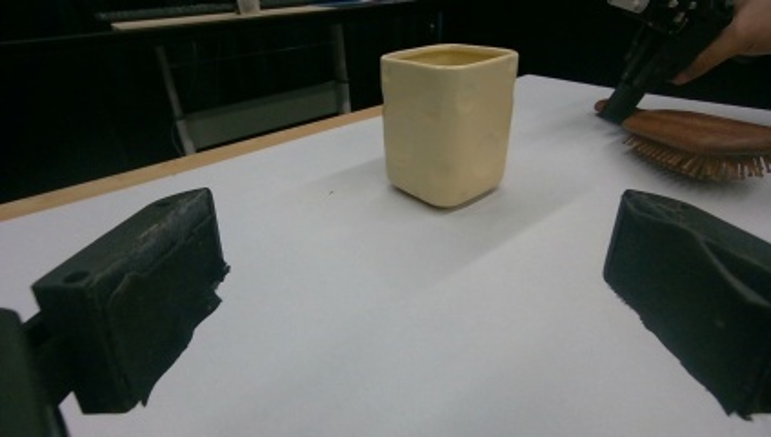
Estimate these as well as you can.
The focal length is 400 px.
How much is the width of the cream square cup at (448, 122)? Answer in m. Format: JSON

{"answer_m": 0.099}

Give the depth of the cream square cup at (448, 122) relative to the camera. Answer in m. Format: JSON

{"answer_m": 0.273}

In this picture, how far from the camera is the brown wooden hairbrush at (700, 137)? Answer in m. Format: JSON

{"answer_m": 0.320}

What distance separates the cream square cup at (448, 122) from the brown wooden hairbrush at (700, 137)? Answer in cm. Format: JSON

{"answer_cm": 22.0}

